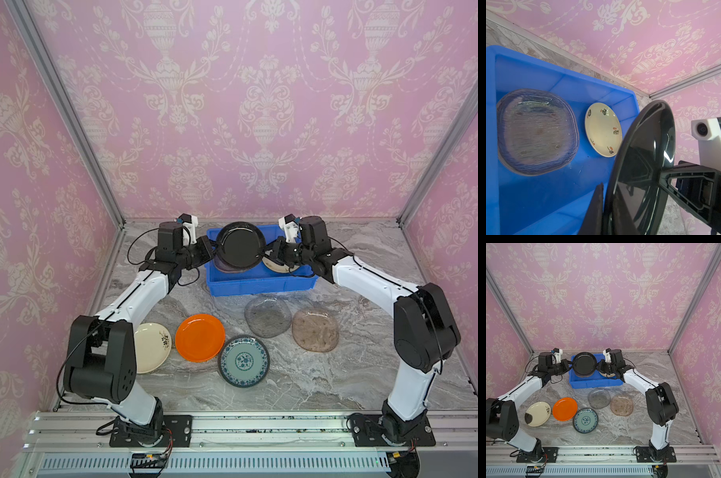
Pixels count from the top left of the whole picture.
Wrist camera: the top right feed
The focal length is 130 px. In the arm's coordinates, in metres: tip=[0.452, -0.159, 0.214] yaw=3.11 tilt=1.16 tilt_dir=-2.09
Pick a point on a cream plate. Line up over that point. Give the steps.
Cream plate: at (602, 129)
Going straight down, the gripper lands at: (516, 190)
Offset right in the image ≈ 0.181 m
Offset up in the image ≈ 0.147 m
Image right, in the arm's axes = (cos(yaw), sin(yaw)) = (cos(3.11), sin(3.11)) = (-1.000, 0.032)
Image up, in the arm's axes = (-sin(yaw), cos(yaw)) = (-0.032, -1.000)
Move = offset right × image right + offset up × image up = 0.181 × (-1.000, 0.032) + 0.147 × (-0.032, -1.000) = (-0.186, -0.141) m
New position = tip + move = (0.452, -0.159) + (-0.186, -0.141) = (0.266, -0.300) m
Length of the move = √((-0.186)² + (-0.141)²) = 0.233 m
Lined up before the move (within 0.02 m)? 0.233 ≥ 0.02, so no
